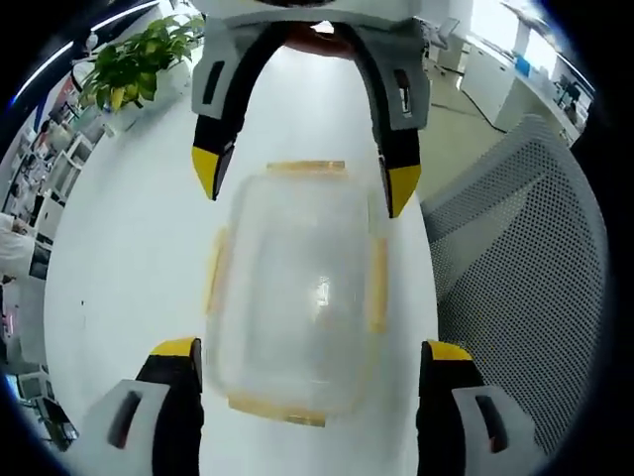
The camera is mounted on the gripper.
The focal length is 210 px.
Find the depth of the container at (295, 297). Roughly 19.1 centimetres
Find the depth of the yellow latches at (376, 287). Roughly 18.7 centimetres
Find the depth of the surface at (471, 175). Roughly 14.7 centimetres
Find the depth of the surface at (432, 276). Roughly 18.7 centimetres
